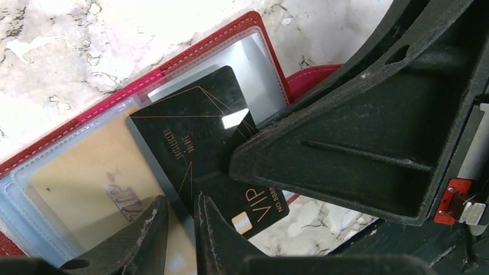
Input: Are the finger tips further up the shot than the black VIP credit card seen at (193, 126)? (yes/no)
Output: No.
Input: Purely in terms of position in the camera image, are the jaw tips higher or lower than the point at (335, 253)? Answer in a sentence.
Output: The jaw tips are higher in the camera image.
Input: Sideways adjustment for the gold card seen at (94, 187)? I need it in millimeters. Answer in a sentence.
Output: Compared with the fingertips, the gold card seen at (94, 187) sits off to the side by 37 mm left.
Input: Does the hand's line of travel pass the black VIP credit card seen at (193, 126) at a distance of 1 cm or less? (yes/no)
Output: no
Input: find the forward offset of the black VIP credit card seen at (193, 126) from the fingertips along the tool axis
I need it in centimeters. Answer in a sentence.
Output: The approach-axis offset between the TCP and the black VIP credit card seen at (193, 126) is 3 cm.
